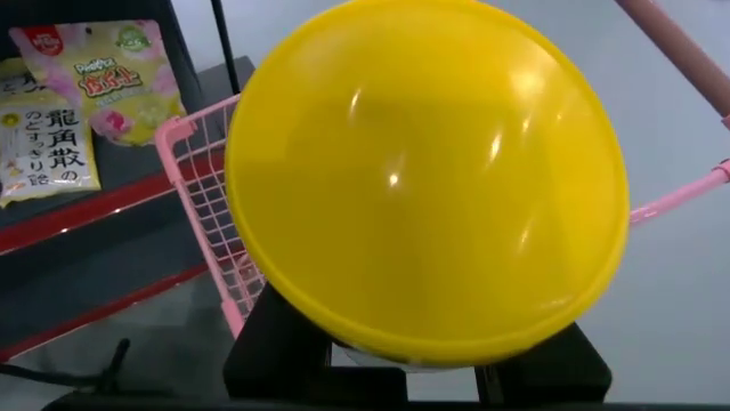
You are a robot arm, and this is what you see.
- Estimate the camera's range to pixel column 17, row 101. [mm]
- 620 mm
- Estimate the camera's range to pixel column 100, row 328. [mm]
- 1003 mm
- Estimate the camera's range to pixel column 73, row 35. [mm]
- 503 mm
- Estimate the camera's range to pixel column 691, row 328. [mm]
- 1127 mm
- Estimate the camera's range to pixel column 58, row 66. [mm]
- 517 mm
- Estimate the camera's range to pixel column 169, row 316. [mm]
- 1041 mm
